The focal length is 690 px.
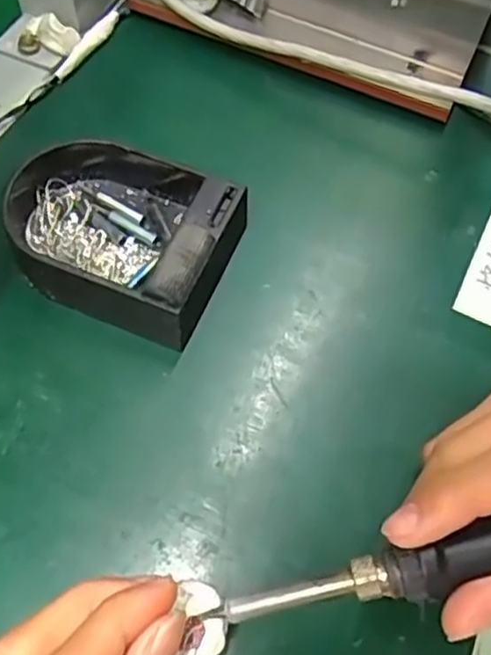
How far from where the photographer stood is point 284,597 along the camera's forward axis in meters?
0.23

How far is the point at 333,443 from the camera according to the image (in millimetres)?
289

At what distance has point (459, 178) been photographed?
0.37 metres

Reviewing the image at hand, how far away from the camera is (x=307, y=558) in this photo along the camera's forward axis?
270 millimetres

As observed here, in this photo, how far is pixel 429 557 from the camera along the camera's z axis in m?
0.22

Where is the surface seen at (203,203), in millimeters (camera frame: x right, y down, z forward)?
(-19, -56, 310)

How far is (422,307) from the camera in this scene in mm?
330

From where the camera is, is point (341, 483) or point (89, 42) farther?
point (89, 42)

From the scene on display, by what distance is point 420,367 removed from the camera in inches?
12.20

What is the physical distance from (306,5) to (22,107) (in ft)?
0.58

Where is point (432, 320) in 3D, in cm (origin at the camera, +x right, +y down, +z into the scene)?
(8.9, -0.3, 32.6)

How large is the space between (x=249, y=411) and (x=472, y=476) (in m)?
0.11

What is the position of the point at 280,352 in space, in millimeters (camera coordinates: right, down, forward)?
(16, 11, 310)

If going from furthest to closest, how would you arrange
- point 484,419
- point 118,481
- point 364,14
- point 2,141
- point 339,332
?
point 364,14, point 2,141, point 339,332, point 118,481, point 484,419

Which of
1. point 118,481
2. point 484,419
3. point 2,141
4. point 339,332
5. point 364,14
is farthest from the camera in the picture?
point 364,14

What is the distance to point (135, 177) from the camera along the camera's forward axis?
0.35 metres

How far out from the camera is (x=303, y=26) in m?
0.40

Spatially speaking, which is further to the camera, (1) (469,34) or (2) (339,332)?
(1) (469,34)

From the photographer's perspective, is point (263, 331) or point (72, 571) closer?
point (72, 571)

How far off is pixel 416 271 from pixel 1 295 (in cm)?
19.9

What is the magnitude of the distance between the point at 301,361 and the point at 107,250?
0.10 m

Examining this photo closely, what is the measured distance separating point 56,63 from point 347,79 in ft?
0.54
